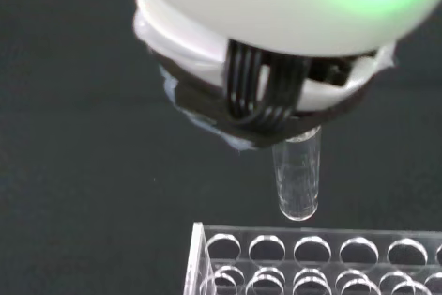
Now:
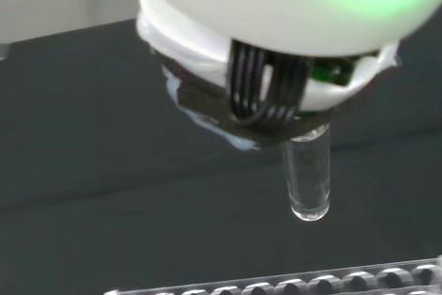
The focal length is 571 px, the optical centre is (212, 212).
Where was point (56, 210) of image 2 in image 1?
[118, 116]
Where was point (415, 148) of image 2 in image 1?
out of view
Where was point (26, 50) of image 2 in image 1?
out of view
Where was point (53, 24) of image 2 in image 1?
out of view
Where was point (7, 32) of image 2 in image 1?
out of view
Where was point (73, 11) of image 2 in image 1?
out of view
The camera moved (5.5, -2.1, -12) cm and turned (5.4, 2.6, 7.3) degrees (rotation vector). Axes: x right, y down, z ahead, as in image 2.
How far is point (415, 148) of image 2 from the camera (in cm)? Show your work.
Same point in image 1: out of view, so can't triangulate
Estimated depth: about 57.6 cm
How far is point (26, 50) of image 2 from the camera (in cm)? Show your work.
Same point in image 1: out of view, so can't triangulate
Estimated depth: about 79.7 cm
